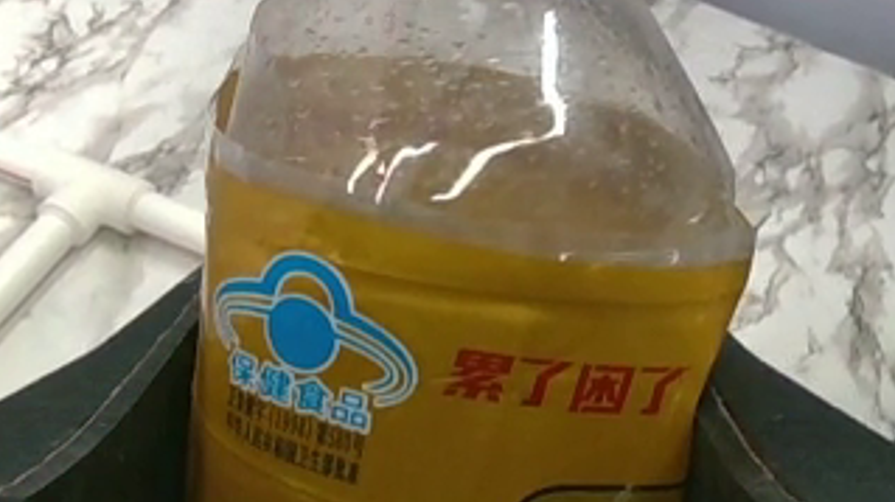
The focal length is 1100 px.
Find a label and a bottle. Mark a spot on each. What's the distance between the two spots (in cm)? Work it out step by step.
Label: pixel (447, 424), depth ≈ 9.3 cm
Bottle: pixel (478, 234), depth ≈ 8.9 cm
Gap across the image ≈ 1.7 cm
Depth gap = 9.3 − 8.9 = 0.4 cm
Straight-line distance = √(gap across the image² + depth gap²) = √(1.7² + 0.4²) = 1.7 cm
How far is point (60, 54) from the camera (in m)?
0.772
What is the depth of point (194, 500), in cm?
11.1
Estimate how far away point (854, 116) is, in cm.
82.2
